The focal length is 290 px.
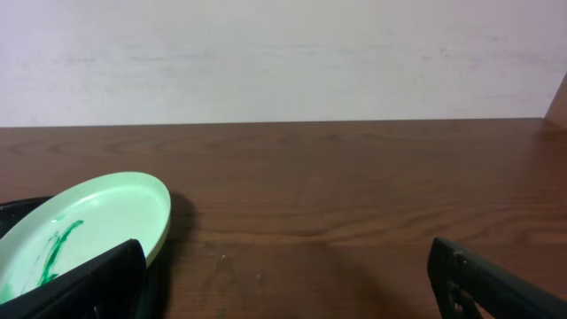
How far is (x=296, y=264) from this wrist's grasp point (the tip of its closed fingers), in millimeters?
217

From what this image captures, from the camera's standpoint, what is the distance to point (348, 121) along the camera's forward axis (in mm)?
609

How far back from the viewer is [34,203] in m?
0.36

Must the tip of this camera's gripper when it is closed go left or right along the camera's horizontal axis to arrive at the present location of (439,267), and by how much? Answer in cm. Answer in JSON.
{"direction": "right", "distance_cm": 5.0}

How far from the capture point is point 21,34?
537 mm

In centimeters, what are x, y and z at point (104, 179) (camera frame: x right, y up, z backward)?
(-22.2, -2.7, -36.0)

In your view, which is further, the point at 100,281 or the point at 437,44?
the point at 437,44

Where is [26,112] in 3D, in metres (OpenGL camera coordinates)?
(-0.552, 0.100, -0.616)

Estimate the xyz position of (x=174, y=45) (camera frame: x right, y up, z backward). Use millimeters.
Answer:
(-202, 213, -542)

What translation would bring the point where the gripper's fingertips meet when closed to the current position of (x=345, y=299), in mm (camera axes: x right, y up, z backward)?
(60, -95, -168)

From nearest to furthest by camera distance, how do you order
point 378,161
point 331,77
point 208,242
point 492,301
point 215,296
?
point 492,301
point 215,296
point 208,242
point 378,161
point 331,77

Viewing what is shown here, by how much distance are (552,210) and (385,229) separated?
21.7 cm

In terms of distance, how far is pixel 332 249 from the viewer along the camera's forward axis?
0.31 meters

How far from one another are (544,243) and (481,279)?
0.34 meters

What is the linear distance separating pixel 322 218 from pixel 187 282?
0.17 m

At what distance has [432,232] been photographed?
0.33m

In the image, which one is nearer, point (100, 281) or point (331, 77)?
point (100, 281)

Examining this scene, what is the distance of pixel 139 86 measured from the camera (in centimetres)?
58.3

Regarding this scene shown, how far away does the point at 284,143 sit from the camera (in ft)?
1.74

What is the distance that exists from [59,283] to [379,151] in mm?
486

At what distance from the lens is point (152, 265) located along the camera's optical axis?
11.43 inches

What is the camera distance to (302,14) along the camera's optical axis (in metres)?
0.51

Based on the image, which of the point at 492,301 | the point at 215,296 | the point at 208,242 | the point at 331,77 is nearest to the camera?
the point at 492,301

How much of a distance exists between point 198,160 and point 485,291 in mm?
459

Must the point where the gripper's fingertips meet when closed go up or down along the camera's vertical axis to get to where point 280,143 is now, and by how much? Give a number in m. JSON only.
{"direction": "up", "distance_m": 0.063}

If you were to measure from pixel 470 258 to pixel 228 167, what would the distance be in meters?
0.41
